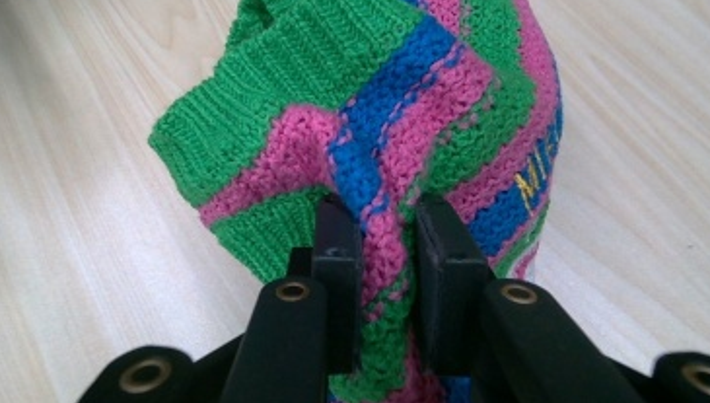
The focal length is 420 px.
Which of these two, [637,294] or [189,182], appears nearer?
[189,182]

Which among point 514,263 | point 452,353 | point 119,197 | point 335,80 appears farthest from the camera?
point 119,197

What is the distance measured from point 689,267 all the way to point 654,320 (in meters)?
0.029

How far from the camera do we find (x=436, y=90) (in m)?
0.101

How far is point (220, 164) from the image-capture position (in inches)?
3.97

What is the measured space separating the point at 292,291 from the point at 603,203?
0.183m

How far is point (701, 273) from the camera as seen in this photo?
0.192 m

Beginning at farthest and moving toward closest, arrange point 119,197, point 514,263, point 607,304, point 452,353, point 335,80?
point 119,197 → point 607,304 → point 514,263 → point 335,80 → point 452,353

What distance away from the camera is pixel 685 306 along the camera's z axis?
0.189m

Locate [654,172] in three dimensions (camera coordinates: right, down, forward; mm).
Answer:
(142, -14, 204)

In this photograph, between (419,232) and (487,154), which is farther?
(487,154)

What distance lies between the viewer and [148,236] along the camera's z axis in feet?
0.691

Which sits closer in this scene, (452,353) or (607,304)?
(452,353)

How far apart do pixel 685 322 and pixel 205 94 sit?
0.213m

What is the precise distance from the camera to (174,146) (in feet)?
0.350

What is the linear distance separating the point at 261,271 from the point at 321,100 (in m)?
0.050

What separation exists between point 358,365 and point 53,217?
207 millimetres

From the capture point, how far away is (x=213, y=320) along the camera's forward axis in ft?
0.650

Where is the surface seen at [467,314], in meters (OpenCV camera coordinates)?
(0.020, 0.020, 0.077)

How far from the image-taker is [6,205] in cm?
21.9

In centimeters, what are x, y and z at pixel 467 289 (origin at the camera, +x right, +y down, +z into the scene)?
(2.0, 1.5, 7.6)

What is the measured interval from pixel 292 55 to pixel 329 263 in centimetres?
5.7

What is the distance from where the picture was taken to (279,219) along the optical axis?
0.359ft
